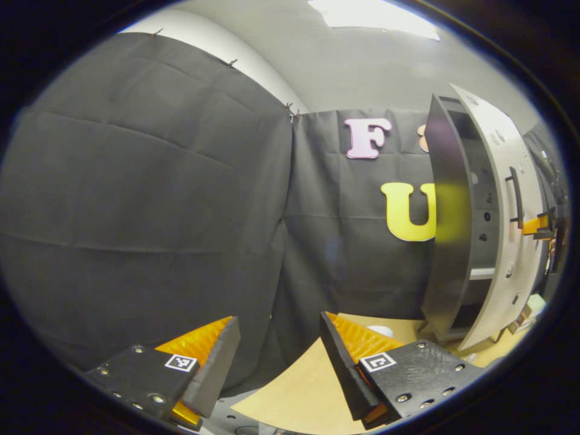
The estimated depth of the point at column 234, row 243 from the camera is 0.788 m.
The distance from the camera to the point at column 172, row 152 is 0.534 m.
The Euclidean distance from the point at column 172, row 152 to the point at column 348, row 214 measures 0.870 m.
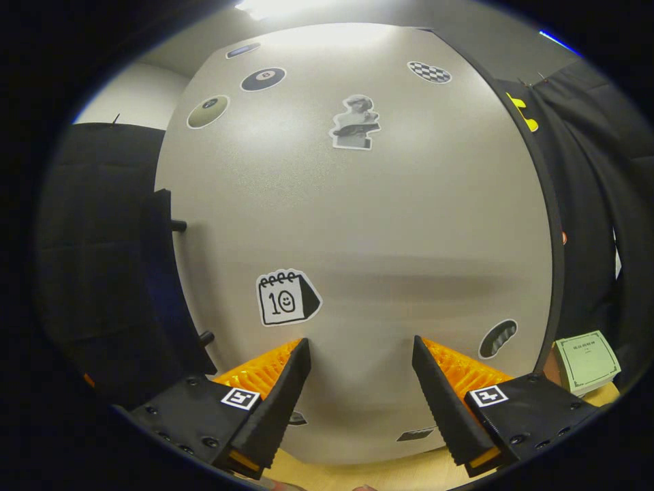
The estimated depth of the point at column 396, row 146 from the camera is 0.136 m.
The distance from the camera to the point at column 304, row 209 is 0.139 m.
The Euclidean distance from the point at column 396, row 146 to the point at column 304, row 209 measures 0.083 m.
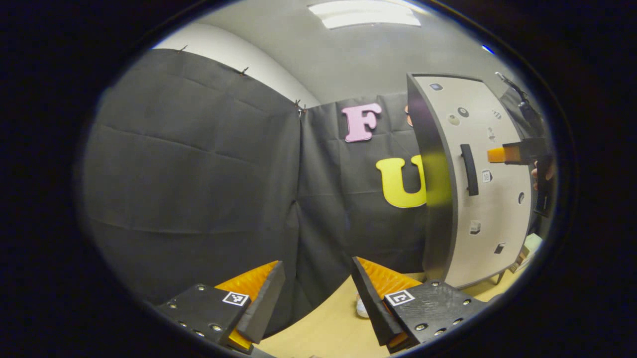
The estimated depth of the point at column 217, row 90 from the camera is 0.609 m.
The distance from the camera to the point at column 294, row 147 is 1.145 m.
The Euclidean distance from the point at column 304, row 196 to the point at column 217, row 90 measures 0.945 m.
